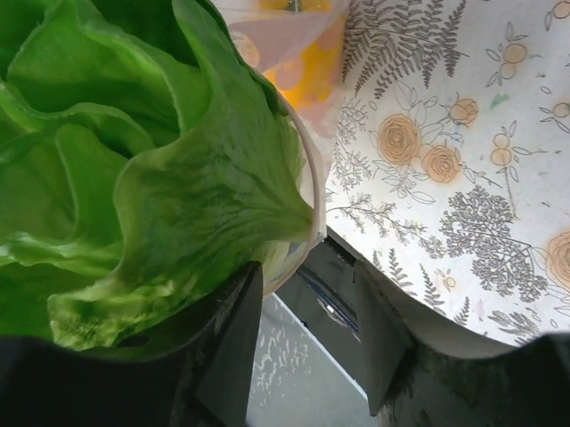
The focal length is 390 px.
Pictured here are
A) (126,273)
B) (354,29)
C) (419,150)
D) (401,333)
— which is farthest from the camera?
(354,29)

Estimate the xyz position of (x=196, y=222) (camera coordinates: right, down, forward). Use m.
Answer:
(-0.026, 0.003, 0.116)

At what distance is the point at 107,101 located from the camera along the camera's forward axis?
11.9 centimetres

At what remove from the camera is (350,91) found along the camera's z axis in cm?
32.1

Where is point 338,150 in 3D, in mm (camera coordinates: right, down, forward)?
(49, -57, 347)

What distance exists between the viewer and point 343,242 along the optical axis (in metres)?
0.370

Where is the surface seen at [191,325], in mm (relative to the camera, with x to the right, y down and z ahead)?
(-20, 24, 83)

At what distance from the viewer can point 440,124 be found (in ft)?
0.864

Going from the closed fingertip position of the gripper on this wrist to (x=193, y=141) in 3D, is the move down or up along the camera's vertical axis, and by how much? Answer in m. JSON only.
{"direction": "up", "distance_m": 0.039}

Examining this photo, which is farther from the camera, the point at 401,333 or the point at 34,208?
the point at 34,208

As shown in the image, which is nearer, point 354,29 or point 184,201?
point 184,201

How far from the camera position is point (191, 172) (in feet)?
0.351

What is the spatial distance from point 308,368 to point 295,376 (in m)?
0.038

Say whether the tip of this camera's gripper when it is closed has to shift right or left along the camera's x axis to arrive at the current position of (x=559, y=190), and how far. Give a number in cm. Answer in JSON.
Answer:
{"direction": "right", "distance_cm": 15.1}

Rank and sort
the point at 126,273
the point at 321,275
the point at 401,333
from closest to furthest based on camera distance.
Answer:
the point at 401,333, the point at 126,273, the point at 321,275

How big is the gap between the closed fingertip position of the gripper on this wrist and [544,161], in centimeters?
16.7

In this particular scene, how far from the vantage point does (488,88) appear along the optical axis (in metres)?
0.233

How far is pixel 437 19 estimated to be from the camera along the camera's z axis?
0.814 feet

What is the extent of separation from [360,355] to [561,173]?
0.253m

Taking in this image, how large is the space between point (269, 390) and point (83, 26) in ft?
1.820

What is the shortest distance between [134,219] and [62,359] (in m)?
0.064

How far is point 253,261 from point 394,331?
0.071m

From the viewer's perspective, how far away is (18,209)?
0.385 feet

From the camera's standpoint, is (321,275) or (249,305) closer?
(249,305)

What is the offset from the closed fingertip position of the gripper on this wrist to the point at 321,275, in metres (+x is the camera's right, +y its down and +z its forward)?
(0.030, 0.045, 0.257)

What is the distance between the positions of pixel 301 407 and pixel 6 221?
47.3 centimetres

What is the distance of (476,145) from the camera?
0.246 metres
